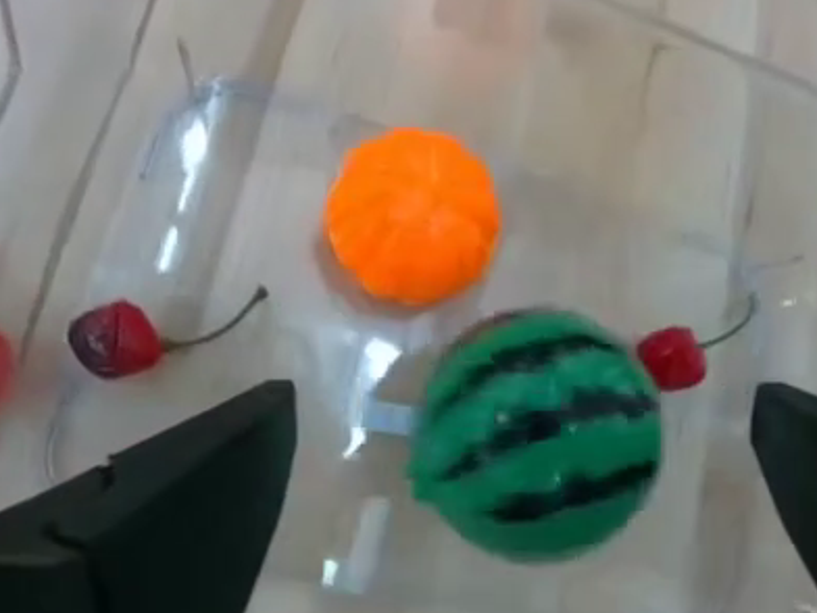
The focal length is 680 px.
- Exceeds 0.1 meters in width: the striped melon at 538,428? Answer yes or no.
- No.
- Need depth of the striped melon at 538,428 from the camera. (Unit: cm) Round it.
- ~16 centimeters.
